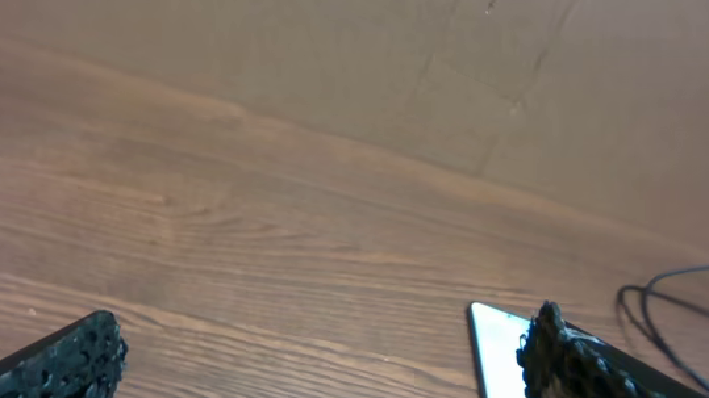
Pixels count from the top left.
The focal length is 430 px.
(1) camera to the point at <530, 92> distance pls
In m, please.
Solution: about 0.614 meters
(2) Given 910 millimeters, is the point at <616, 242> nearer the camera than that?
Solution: yes
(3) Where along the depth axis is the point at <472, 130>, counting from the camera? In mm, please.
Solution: about 639 millimeters
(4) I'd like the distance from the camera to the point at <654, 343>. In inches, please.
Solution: about 17.9 inches
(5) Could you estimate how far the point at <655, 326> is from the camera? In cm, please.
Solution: about 48.2 centimeters
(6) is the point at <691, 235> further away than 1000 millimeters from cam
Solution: no
